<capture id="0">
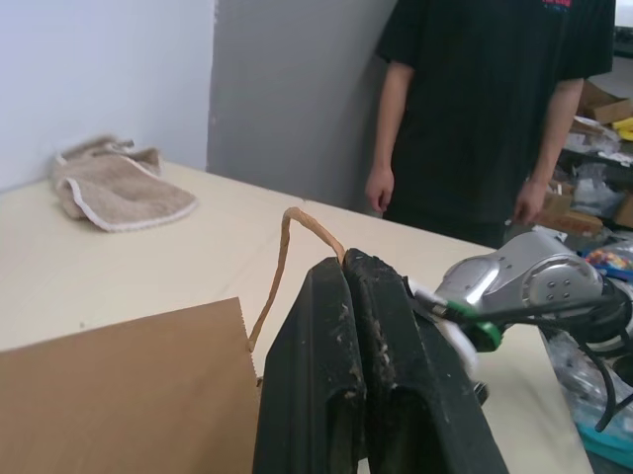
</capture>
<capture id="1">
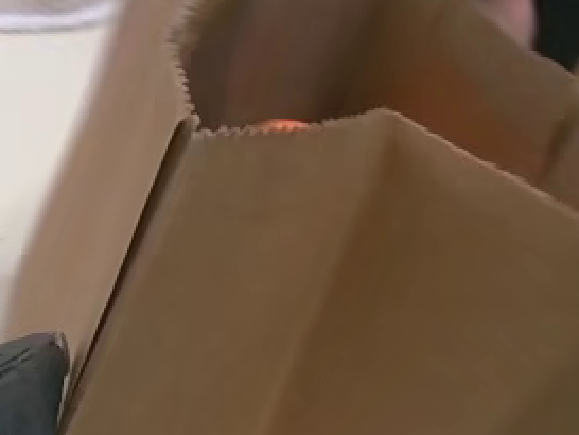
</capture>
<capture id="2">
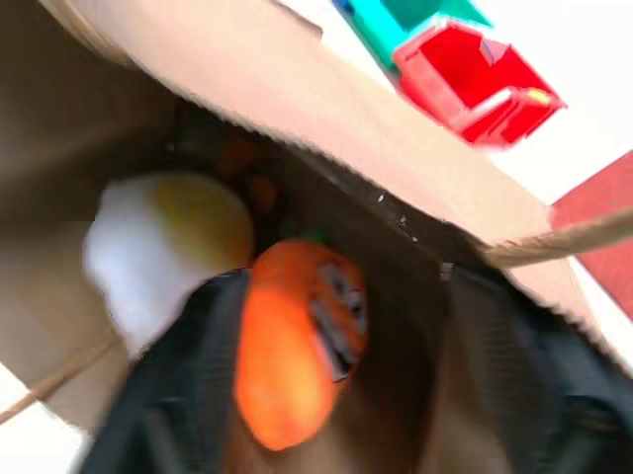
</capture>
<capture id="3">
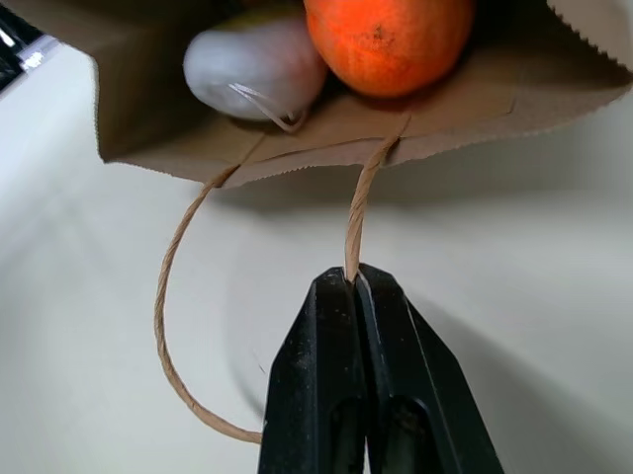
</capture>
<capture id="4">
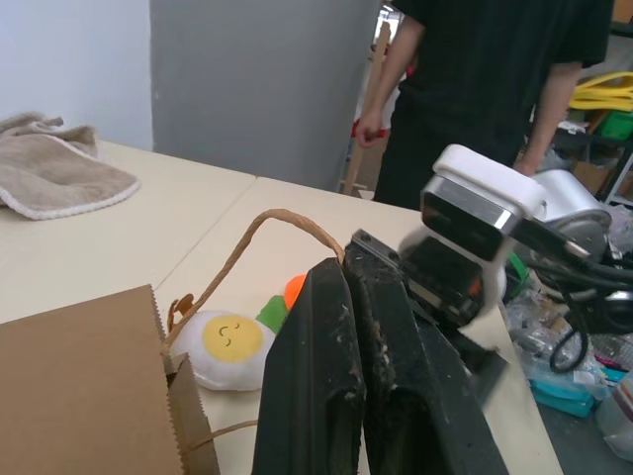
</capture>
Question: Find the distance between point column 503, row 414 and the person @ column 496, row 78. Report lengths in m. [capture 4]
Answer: around 0.792 metres

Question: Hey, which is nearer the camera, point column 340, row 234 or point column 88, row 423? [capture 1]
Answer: point column 88, row 423

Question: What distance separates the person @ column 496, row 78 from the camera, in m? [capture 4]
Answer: around 0.883 metres

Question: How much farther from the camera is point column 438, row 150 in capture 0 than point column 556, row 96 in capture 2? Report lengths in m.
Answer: 0.481 metres

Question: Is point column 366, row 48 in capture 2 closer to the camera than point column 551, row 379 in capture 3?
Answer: nope

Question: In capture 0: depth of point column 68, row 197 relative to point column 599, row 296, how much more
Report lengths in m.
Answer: around 0.241 metres

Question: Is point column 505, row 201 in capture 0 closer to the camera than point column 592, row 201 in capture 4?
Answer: nope

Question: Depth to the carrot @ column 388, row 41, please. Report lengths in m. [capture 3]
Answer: around 0.134 metres

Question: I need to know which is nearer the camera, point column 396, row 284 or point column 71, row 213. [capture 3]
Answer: point column 396, row 284

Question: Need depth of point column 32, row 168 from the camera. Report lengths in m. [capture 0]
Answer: around 0.587 metres

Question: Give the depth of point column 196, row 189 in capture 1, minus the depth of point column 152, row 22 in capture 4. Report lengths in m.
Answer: -0.741 metres

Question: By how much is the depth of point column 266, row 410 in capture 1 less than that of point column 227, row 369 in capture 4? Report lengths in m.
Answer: 0.120 metres

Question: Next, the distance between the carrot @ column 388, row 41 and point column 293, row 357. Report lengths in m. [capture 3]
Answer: around 0.115 metres

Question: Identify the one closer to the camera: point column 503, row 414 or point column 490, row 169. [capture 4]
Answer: point column 490, row 169

